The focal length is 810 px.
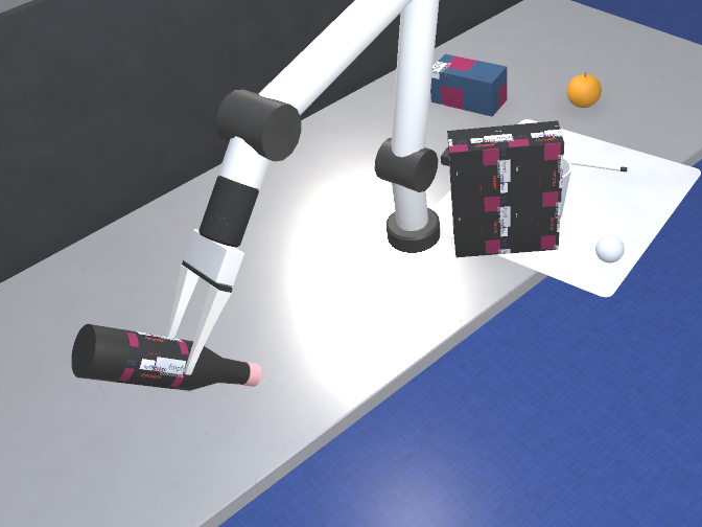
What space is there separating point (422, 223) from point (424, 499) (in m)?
0.758

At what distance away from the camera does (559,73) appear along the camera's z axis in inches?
65.31

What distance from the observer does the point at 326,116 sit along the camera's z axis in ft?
5.430

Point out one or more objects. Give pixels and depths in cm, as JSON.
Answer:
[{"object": "pen", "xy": [598, 165], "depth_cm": 141.1}, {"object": "ball", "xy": [609, 249], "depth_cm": 121.4}, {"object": "box", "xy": [469, 85], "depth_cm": 155.8}, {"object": "bottle", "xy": [153, 361], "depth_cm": 92.2}]

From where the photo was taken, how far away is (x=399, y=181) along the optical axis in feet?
4.038

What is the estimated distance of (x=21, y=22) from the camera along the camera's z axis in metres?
1.244

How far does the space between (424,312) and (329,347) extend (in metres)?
0.154

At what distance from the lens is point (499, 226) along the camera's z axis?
1249 millimetres

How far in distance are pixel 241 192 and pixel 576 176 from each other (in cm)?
71.1

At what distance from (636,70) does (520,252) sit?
597 mm

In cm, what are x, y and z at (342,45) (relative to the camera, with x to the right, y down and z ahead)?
(-1.1, -26.6, 98.6)

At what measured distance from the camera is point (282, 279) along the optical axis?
131.5 cm

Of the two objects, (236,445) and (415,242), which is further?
(415,242)

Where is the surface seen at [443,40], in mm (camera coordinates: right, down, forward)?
(212, -512, 1846)

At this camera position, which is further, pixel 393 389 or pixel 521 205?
pixel 521 205

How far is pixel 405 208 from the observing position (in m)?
1.276

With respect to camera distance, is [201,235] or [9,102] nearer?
[201,235]

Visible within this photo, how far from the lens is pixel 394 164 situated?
122.1 centimetres
